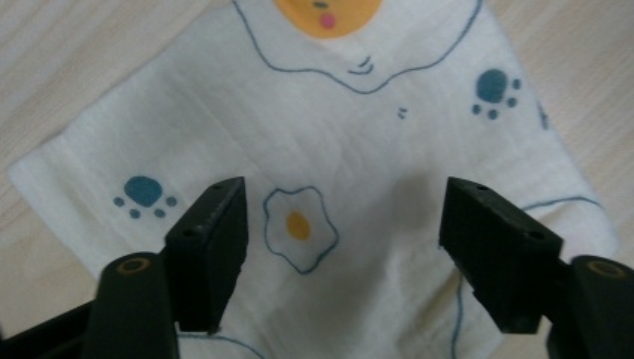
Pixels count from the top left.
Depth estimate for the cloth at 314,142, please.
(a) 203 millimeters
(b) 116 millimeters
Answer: b
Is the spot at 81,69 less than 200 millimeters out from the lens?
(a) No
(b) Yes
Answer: b
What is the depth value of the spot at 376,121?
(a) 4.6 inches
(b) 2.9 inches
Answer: a
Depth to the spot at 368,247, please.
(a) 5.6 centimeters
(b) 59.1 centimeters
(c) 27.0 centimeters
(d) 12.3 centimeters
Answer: d
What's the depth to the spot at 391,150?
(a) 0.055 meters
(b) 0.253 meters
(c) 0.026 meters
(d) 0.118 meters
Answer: d
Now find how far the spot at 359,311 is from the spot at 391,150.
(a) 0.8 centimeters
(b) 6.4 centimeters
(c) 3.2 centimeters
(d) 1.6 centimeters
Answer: b
